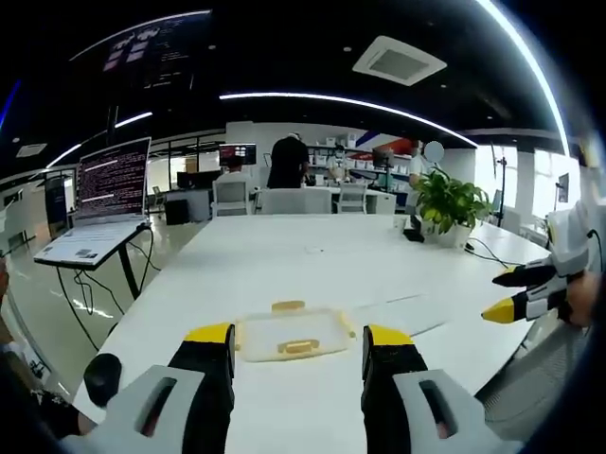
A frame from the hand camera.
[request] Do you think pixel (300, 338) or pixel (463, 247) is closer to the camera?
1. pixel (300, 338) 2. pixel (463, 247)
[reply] 1
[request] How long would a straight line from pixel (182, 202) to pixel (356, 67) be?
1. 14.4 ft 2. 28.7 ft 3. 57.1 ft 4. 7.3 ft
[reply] 1
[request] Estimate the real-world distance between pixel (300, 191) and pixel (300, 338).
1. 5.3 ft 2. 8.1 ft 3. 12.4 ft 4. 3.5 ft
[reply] 4
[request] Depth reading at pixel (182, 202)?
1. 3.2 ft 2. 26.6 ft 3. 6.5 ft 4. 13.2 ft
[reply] 4
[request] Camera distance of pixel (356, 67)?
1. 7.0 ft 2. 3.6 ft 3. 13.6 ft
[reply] 1
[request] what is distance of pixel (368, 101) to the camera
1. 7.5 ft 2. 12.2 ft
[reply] 2
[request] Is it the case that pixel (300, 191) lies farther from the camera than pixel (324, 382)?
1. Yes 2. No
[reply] 1
